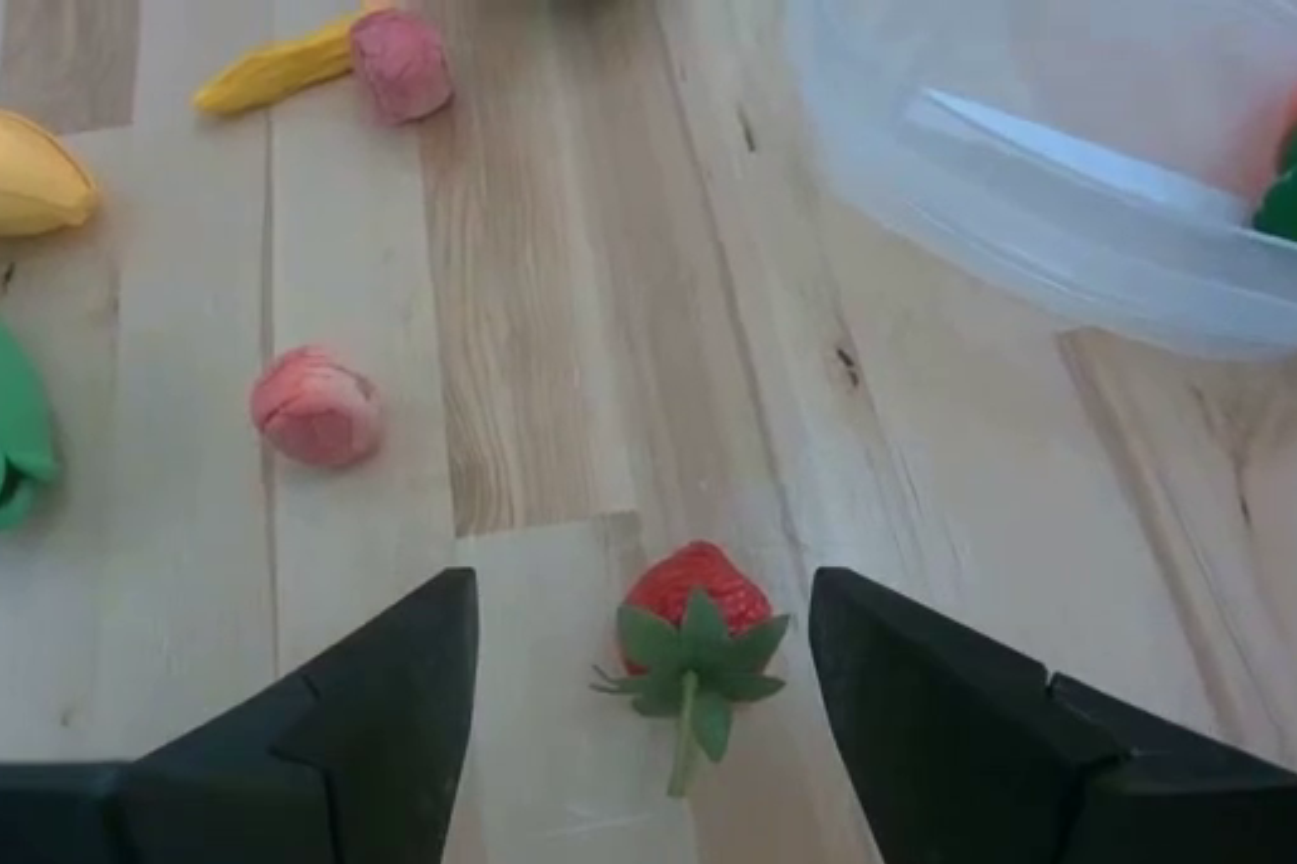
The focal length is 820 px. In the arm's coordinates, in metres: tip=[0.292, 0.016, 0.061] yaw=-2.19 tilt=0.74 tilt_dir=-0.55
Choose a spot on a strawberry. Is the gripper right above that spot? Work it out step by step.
Strawberry: pixel (698, 613)
Where the gripper would land: (643, 655)
Offset right in the picture ≈ 0.011 m
Offset up in the picture ≈ 0.008 m
Picture right, in the arm's axes = (cos(yaw), sin(yaw)) = (cos(-2.19), sin(-2.19)) = (-0.580, -0.814)
Picture up, in the arm's axes = (-sin(yaw), cos(yaw)) = (0.814, -0.580)
Move = offset right × picture right + offset up × picture up = 0.011 × (-0.580, -0.814) + 0.008 × (0.814, -0.580) = (0.000, -0.014) m
Goal = tip + move = (0.292, 0.016) + (0.000, -0.014) = (0.292, 0.002) m
Length of the move = √(0.000² + (-0.014)²) = 0.014 m
Lined up (within 0.02 m)? 0.014 < 0.02, so yes
